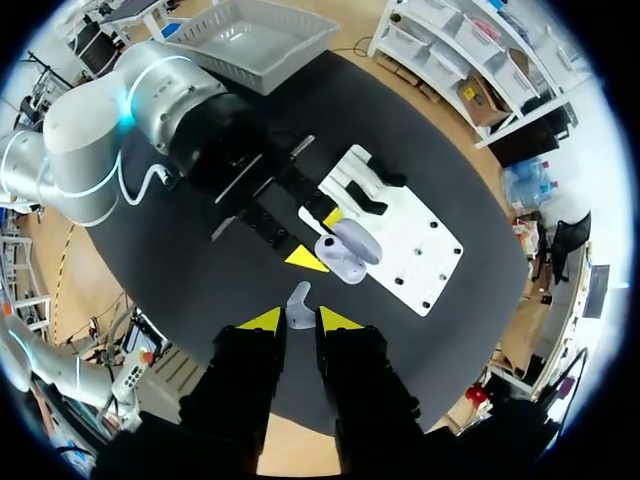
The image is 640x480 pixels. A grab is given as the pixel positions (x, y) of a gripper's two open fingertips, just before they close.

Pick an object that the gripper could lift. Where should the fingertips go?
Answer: [[353, 210], [368, 190]]

